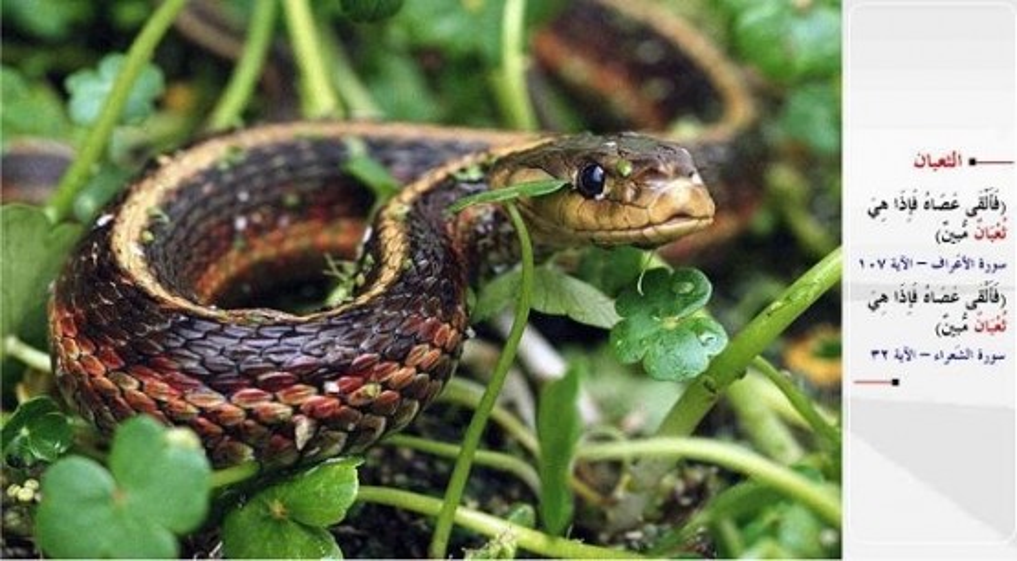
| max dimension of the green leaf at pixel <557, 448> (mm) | 20 |
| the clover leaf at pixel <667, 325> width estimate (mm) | 13 |
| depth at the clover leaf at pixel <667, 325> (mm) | 246 |
